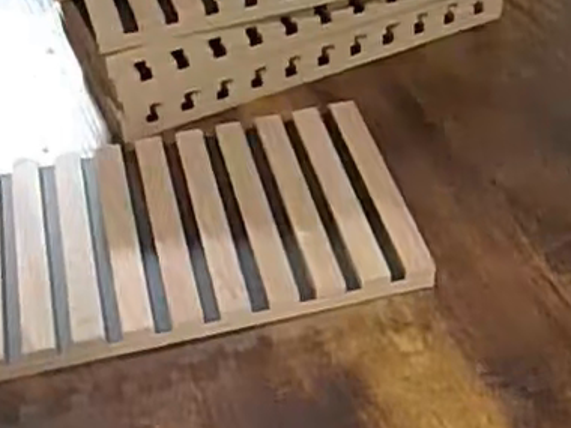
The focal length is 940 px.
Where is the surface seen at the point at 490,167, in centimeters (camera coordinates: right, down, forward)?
(16.2, -3.7, 74.1)

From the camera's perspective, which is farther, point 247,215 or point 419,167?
point 419,167

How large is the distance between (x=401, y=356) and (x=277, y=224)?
0.127 metres

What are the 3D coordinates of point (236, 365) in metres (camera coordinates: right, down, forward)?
(-0.032, 0.097, 0.611)

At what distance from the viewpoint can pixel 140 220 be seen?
692 millimetres

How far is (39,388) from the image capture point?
601mm

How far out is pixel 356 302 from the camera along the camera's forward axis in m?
0.636

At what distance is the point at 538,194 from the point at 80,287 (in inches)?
13.59

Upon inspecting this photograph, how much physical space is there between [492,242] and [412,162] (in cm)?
10.0

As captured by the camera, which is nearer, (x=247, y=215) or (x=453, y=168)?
(x=247, y=215)

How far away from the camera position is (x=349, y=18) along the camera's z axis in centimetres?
78.0

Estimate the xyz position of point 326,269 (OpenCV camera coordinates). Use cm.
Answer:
(2.8, 3.8, 64.6)

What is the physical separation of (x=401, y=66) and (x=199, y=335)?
1.161 feet

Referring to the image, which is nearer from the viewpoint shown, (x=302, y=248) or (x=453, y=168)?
(x=302, y=248)

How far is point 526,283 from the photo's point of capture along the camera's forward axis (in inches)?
25.82

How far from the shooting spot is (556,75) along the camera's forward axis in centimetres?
84.7

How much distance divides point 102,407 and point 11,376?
0.065 meters

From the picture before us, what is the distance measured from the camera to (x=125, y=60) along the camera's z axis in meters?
0.715

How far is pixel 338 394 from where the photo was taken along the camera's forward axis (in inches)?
23.29

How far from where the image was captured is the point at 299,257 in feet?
2.121

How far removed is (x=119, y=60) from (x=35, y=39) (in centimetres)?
21.7
